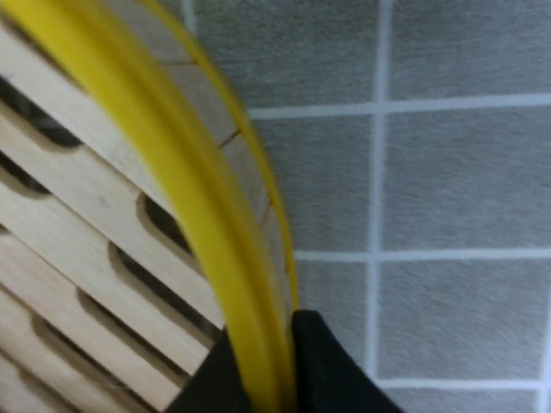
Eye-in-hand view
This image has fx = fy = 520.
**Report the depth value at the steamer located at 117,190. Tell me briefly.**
Roughly 116 mm from the viewpoint.

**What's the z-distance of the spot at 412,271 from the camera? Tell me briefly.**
About 142 mm from the camera.

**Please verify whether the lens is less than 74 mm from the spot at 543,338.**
No.

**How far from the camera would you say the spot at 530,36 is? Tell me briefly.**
Roughly 122 mm from the viewpoint.

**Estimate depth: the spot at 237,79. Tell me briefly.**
About 133 mm from the camera.

